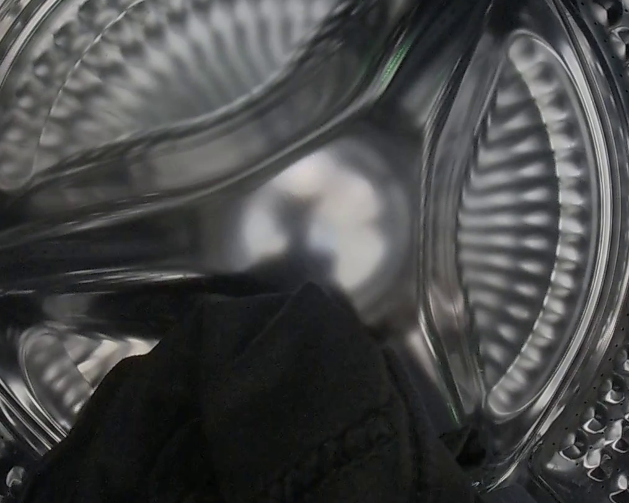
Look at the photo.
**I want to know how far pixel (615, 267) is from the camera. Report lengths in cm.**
20.9 cm

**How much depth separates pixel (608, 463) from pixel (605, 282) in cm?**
6.7 cm

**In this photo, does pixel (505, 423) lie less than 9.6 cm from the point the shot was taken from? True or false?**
False

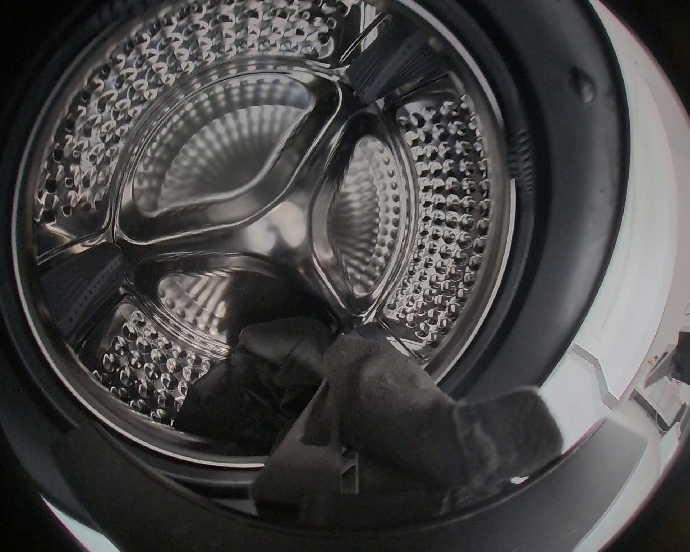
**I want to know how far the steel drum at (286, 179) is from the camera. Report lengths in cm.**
21.8 cm

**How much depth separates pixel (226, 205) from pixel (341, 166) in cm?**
5.4 cm

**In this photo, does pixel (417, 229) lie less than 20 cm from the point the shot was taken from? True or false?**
False

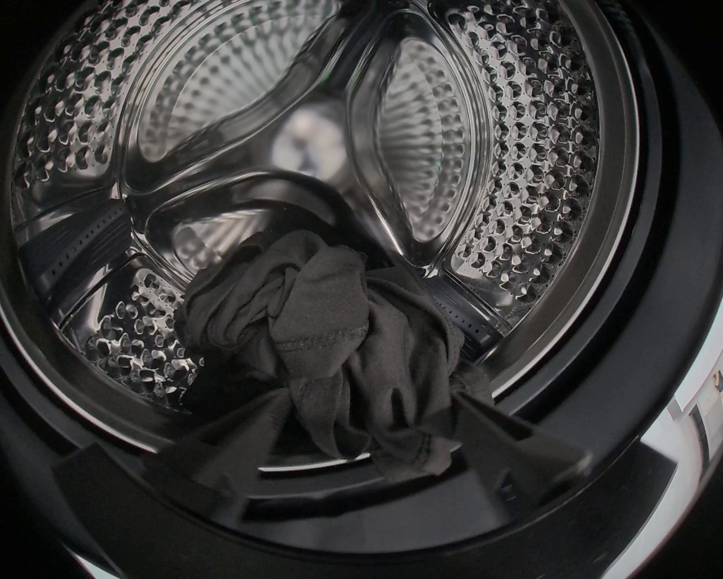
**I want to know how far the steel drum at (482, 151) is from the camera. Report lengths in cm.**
22.7 cm

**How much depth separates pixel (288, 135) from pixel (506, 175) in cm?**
5.3 cm

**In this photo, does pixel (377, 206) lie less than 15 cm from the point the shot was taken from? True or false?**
False

